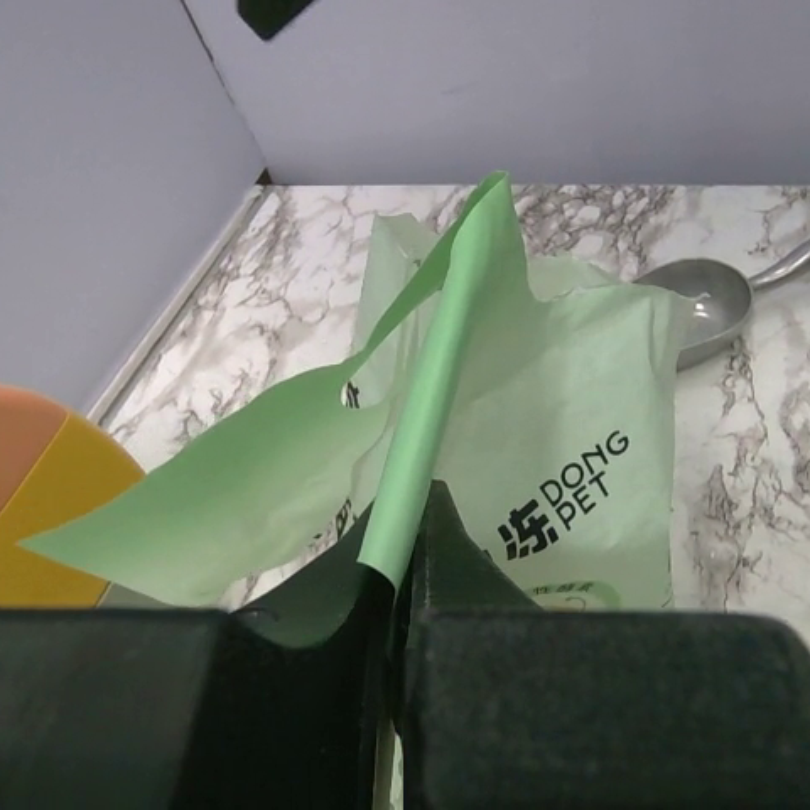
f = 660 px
How far off are the gripper fingertips from the mint-green bag located at (507, 378)?
[a] 5 cm
[b] 15 cm
[c] 8 cm
[d] 26 cm
a
The grey metal scoop located at (719, 291): how far in front of the fingers, along the direction the hand points?
[a] 30 cm
[b] 16 cm
[c] 8 cm
[d] 4 cm
a
lateral offset of the grey metal scoop located at (719, 291) from the gripper fingers?
[a] right by 21 cm
[b] left by 21 cm
a
